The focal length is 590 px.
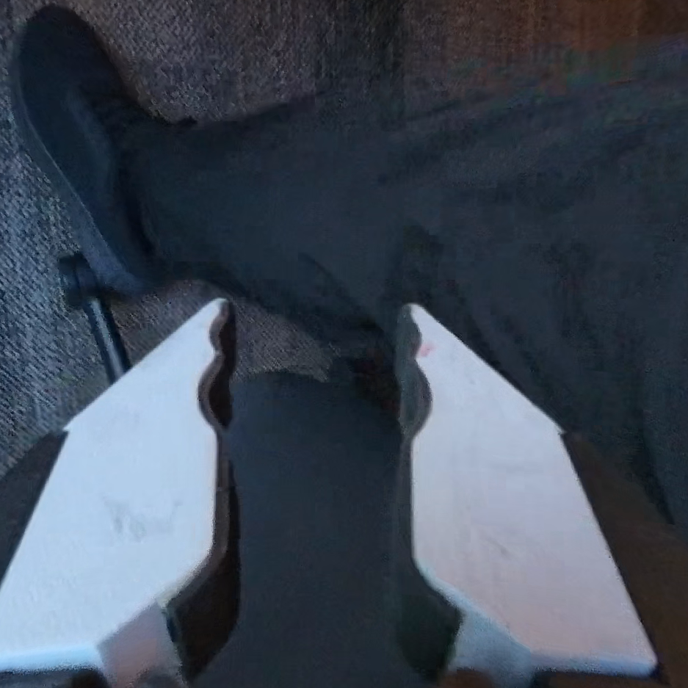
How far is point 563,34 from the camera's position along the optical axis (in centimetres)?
100.3

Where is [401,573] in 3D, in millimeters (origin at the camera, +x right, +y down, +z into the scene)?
(7, 29, 73)

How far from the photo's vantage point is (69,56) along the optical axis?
602 millimetres

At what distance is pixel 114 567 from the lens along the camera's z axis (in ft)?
0.229

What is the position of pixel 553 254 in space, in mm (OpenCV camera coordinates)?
(57, -24, 166)

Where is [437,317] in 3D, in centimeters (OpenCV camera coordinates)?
(3.0, -0.8, 19.2)

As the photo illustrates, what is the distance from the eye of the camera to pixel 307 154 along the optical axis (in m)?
0.406

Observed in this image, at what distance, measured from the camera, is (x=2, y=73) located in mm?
609

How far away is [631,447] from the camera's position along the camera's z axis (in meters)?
0.282

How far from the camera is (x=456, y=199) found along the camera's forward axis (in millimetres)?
347

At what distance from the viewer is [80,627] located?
0.207ft

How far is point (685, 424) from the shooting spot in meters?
0.263
